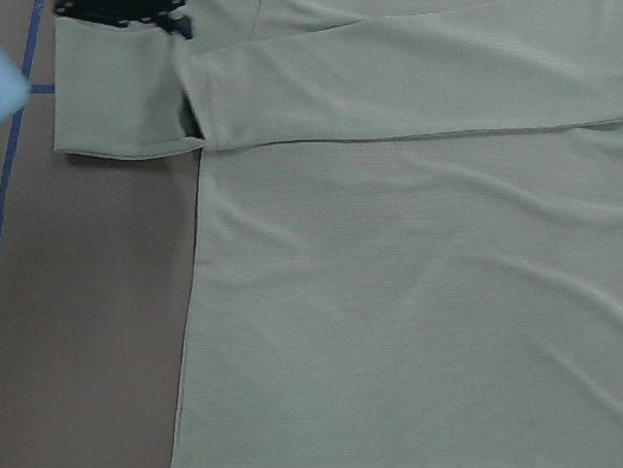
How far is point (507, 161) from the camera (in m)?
0.867
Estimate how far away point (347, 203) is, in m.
0.851
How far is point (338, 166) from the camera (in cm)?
86.1
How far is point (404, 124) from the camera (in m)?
0.874
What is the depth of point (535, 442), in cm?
76.8
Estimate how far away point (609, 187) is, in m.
0.859
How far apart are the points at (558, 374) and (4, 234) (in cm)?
56.5
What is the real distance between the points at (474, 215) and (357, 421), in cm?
23.4
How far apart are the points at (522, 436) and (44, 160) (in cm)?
55.8
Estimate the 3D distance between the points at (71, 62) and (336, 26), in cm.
28.8
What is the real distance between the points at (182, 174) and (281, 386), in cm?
24.5
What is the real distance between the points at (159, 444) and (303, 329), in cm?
16.7
